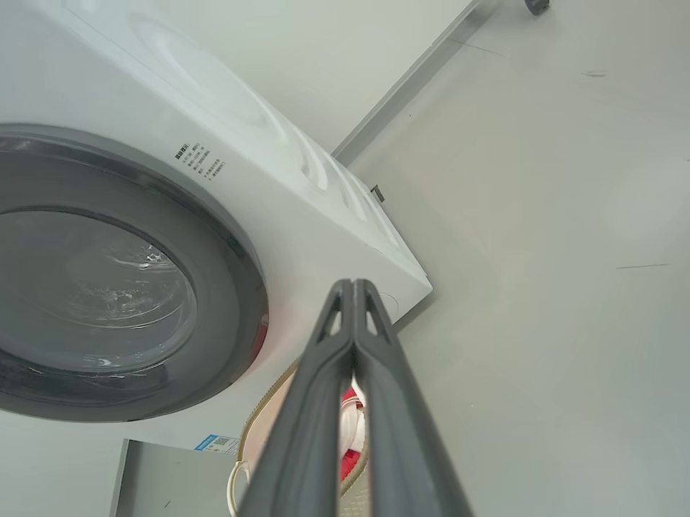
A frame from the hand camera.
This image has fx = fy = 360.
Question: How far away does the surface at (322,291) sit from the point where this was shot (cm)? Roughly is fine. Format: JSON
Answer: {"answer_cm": 52}

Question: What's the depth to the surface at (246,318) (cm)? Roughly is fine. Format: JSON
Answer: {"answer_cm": 46}

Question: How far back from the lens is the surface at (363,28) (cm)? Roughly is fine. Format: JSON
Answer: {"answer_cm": 84}

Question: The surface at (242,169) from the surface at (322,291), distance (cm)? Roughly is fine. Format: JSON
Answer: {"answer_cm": 21}

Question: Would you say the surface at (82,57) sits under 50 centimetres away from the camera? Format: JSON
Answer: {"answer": true}

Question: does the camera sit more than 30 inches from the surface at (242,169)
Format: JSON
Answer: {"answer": false}

